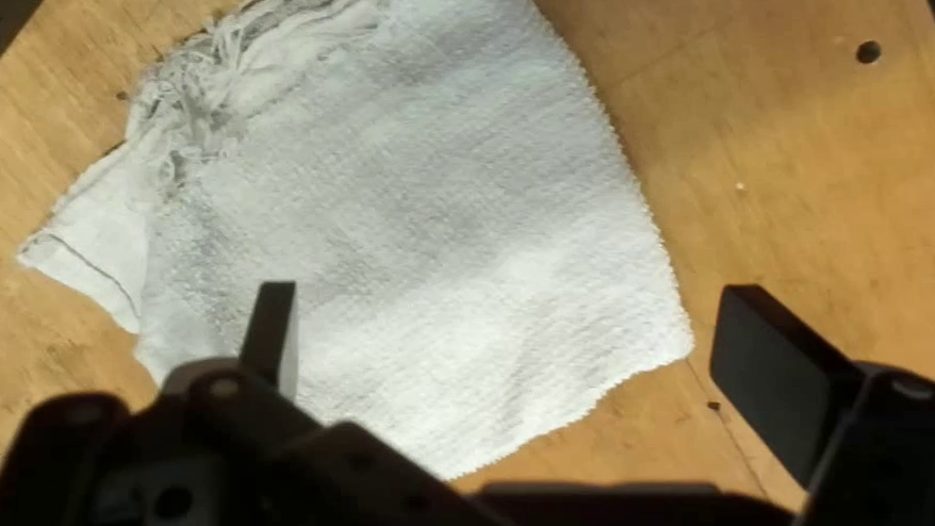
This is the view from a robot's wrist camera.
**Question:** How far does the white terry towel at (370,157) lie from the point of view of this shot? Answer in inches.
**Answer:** Maybe 12.0 inches.

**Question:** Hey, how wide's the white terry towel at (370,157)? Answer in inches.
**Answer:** roughly 8.4 inches

